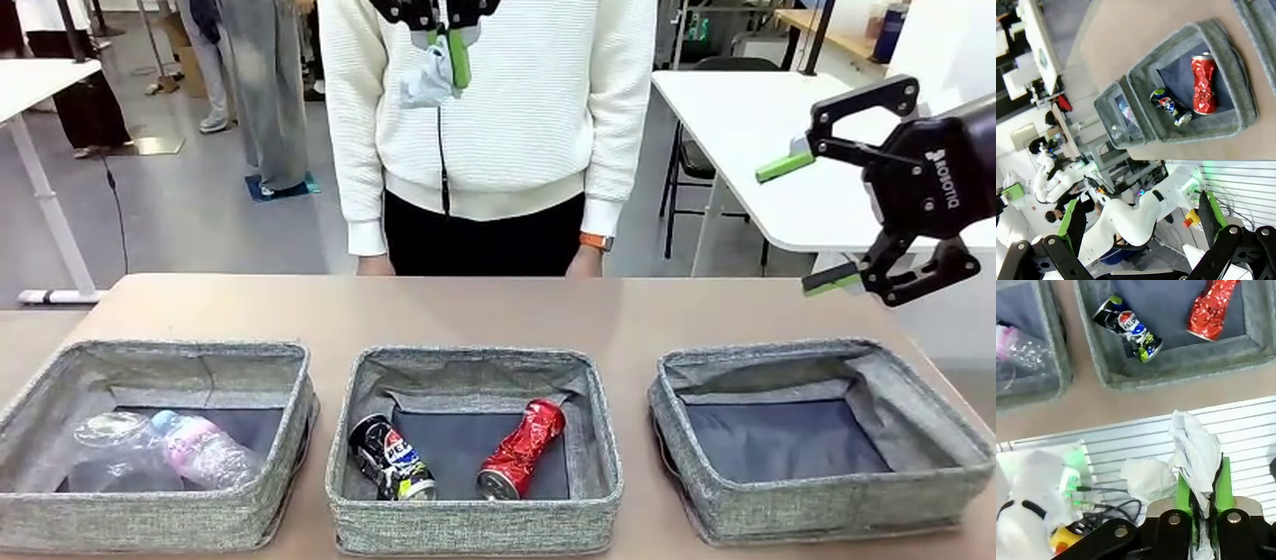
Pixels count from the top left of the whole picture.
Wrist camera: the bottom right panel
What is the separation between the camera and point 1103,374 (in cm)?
51.5

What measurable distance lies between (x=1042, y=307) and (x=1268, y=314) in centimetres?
34.2

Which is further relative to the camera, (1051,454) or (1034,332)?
(1051,454)

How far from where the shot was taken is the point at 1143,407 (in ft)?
2.011

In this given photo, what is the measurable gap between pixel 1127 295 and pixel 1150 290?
0.038 m

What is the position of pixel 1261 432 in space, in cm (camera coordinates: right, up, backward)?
(30.1, -3.4, -78.2)

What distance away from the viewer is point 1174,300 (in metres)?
0.519

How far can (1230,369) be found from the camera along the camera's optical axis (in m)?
0.497

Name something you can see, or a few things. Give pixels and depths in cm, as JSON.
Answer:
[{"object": "crushed red can", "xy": [1214, 298], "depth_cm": 47.2}, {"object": "pink label", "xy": [997, 336], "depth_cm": 52.1}, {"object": "white paper wad", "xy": [1191, 446], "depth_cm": 13.1}, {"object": "dark can", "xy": [1127, 327], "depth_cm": 50.2}]

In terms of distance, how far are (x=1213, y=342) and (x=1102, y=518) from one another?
0.577m

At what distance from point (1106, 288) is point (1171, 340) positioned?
0.137 m

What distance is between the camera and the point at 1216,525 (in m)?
0.111

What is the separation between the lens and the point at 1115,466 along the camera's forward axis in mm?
848

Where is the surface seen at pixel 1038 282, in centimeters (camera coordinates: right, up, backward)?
(-14.4, 19.1, -44.6)

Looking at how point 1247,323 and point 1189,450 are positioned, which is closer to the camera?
point 1189,450

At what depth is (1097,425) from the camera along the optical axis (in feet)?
2.088

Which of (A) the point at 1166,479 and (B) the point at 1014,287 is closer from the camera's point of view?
(A) the point at 1166,479

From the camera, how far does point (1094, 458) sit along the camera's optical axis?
2.769ft
